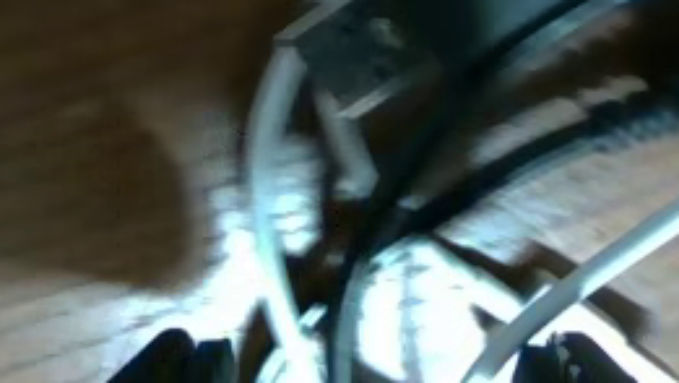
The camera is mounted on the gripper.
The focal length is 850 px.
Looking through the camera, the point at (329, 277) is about 112 millimeters away.
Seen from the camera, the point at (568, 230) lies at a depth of 115 millimeters.
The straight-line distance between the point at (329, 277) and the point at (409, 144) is 22 millimeters.
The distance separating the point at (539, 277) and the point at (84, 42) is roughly 67 millimeters.
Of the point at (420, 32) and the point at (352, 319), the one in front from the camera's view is the point at (420, 32).
